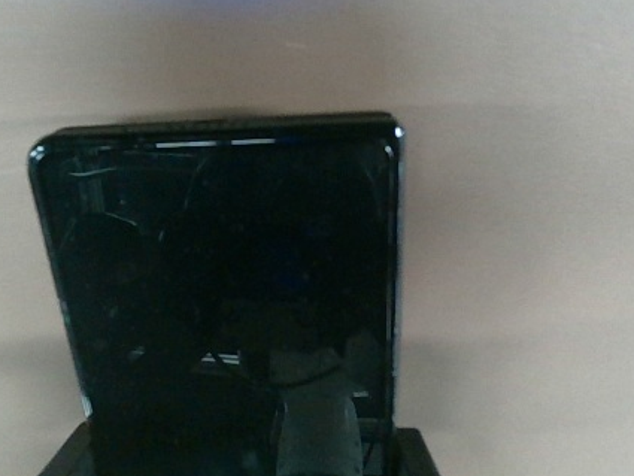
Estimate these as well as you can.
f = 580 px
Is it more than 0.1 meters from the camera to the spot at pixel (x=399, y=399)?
Yes.
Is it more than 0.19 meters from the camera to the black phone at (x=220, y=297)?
No.
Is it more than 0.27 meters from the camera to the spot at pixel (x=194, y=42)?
No.
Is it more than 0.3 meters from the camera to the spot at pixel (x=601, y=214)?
No.
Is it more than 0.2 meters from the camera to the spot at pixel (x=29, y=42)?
No.
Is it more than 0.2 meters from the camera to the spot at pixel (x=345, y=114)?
No.
